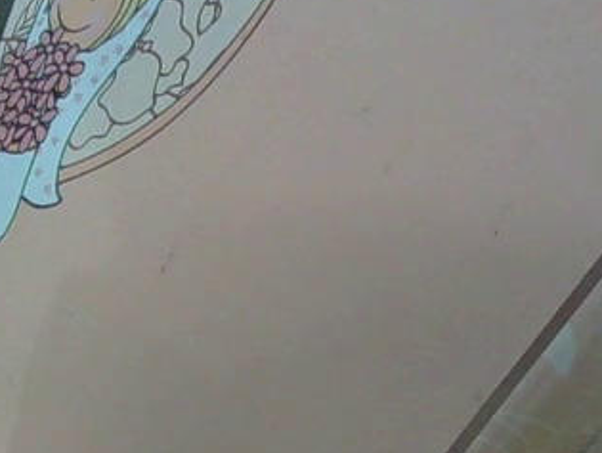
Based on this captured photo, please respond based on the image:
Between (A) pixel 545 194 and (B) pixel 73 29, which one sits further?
(B) pixel 73 29

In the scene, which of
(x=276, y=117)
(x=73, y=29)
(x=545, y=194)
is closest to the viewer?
(x=545, y=194)

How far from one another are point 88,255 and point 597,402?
0.242ft

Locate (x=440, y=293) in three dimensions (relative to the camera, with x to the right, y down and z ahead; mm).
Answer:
(15, 7, 82)

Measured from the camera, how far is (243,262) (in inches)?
3.83

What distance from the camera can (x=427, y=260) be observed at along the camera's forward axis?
3.32 inches

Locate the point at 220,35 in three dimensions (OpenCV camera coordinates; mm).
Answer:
(-12, -29, 116)

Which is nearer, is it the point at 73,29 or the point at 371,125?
the point at 371,125

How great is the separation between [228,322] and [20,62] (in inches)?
3.05

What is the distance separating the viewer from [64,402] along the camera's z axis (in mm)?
104

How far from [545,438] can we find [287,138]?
50 millimetres

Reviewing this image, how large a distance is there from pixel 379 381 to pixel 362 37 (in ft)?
0.15

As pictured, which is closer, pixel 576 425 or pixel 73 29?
pixel 576 425

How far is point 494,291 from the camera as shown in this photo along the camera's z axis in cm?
7.9

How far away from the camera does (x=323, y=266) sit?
0.09 m

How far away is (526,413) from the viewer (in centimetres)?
7.4

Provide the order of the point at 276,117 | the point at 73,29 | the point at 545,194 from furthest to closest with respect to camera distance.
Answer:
1. the point at 73,29
2. the point at 276,117
3. the point at 545,194

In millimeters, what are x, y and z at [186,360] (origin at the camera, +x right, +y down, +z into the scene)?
(-15, 18, 96)

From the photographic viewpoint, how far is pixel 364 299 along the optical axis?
87 millimetres

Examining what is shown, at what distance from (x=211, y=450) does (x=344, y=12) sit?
61mm

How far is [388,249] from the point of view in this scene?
8.7 cm

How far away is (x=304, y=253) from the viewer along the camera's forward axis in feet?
0.31
